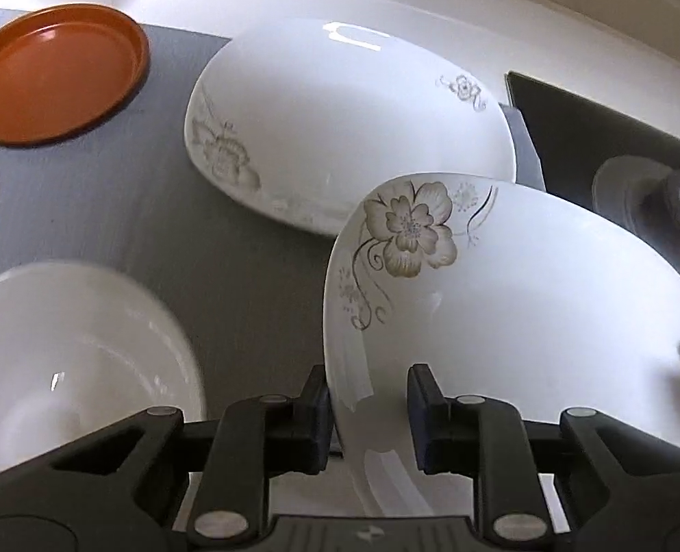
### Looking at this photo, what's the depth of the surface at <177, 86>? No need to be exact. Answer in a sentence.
The picture puts the surface at <177, 86> at a depth of 32 cm.

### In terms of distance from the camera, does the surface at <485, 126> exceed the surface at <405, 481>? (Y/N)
Y

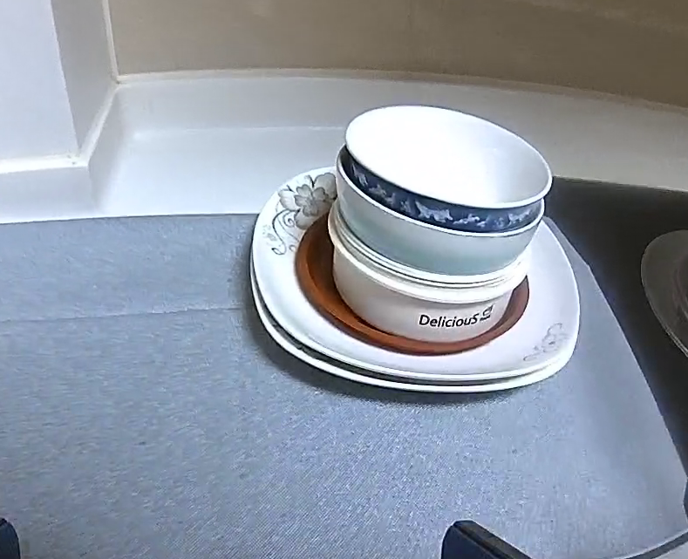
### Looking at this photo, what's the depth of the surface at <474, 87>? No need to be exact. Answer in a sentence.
The picture puts the surface at <474, 87> at a depth of 59 cm.

